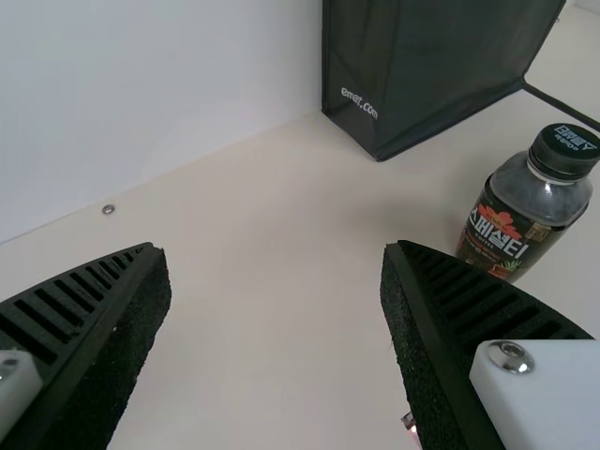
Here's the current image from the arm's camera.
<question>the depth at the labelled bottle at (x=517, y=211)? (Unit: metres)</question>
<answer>Close to 0.271 m.</answer>
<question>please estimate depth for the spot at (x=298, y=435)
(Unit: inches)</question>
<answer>11.3 in or so.</answer>
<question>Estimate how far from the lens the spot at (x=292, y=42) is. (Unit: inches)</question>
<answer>It's about 17.2 in away.</answer>
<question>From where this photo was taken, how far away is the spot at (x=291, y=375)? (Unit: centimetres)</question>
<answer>Looks like 31.5 cm.</answer>
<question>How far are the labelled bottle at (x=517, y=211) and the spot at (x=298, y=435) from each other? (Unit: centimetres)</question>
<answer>About 24.1 cm, straight-line.</answer>
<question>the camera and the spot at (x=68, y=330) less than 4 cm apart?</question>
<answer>No.</answer>
